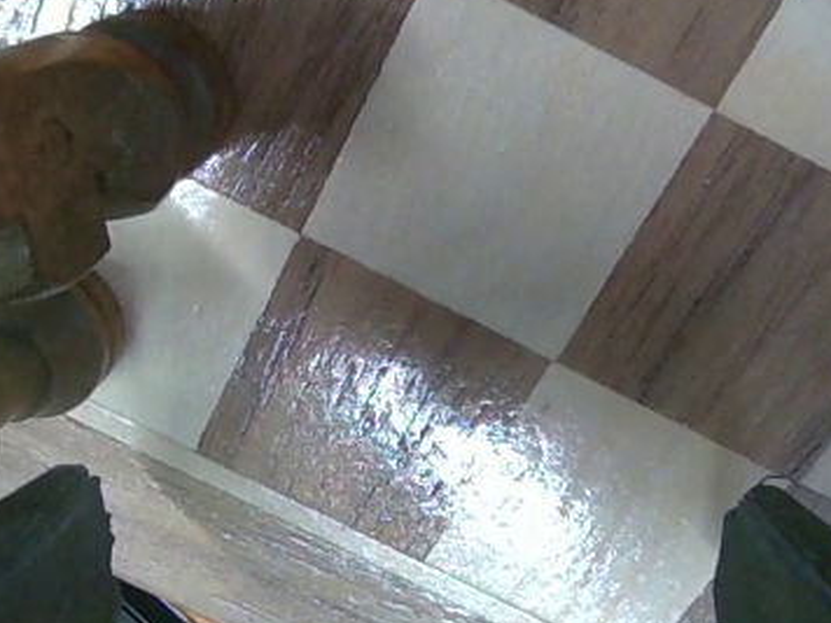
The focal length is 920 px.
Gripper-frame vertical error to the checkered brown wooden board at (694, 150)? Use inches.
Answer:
up: 1.5 inches
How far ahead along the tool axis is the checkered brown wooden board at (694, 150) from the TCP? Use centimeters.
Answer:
1.0 centimeters
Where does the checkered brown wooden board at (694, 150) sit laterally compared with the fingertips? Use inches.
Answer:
right: 1.0 inches
